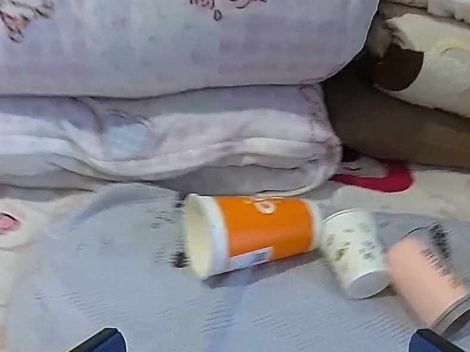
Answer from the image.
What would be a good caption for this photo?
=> Three small containers lie in front of a pile of soft folded bedding.
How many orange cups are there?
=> There is one orange cup.
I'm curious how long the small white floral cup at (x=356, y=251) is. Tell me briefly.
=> Approximately 3.9 inches.
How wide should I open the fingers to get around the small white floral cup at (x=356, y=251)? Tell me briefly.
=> Around 2.4 inches across.
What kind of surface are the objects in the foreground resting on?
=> A pale blue-grey cloth
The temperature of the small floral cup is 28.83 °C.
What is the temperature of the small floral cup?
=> The small floral cup is at 28.83 °C.
